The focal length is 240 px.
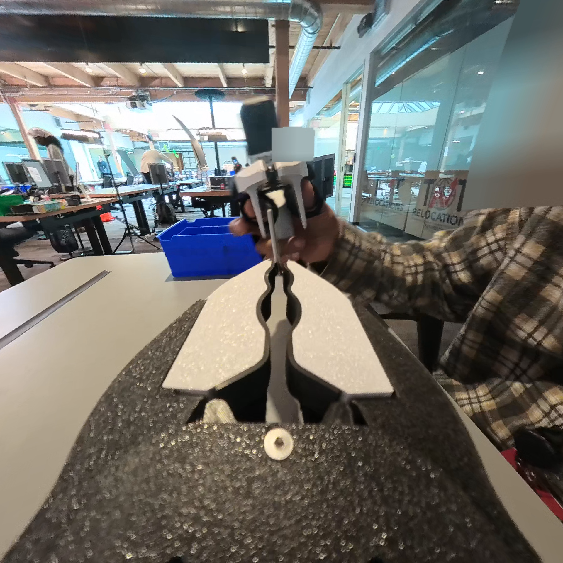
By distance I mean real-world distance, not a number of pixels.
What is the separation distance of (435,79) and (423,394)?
11.321 ft

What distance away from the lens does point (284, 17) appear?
2.855m

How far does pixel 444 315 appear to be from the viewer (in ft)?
1.384

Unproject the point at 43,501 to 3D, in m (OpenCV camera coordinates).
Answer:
(-0.183, 0.169, 0.181)

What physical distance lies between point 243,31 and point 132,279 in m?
4.291

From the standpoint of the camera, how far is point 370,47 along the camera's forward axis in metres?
3.260

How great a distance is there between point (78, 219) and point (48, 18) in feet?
10.347

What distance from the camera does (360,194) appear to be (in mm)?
4103

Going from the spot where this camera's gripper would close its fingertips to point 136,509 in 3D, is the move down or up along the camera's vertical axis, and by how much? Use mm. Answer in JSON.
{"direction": "down", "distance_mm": 49}

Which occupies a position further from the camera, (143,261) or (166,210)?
(166,210)

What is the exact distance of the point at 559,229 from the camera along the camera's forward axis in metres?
0.251

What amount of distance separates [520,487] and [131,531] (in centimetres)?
27.9

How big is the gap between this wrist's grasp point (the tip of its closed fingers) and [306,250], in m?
0.161

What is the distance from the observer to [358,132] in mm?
3785

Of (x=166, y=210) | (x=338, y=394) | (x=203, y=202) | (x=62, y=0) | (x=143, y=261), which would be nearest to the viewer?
(x=338, y=394)

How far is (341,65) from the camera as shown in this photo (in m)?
4.293

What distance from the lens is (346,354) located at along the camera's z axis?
7.4 cm

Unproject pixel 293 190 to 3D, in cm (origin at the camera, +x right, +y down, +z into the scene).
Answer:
(1.1, -7.7, 20.0)

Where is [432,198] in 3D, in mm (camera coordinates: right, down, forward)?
(1698, -929, 2649)

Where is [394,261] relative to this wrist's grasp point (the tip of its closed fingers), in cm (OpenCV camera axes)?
(18.6, -2.3, 24.3)

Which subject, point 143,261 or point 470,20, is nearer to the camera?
point 143,261

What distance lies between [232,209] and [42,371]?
171.2cm

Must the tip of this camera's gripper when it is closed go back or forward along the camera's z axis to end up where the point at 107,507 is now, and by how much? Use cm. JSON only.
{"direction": "back", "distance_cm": 10.3}

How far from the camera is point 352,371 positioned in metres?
0.069

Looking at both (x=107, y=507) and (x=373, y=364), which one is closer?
(x=107, y=507)

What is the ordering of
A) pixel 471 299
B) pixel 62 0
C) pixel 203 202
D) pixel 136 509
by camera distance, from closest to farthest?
pixel 136 509 < pixel 471 299 < pixel 203 202 < pixel 62 0

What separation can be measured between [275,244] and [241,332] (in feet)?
0.285
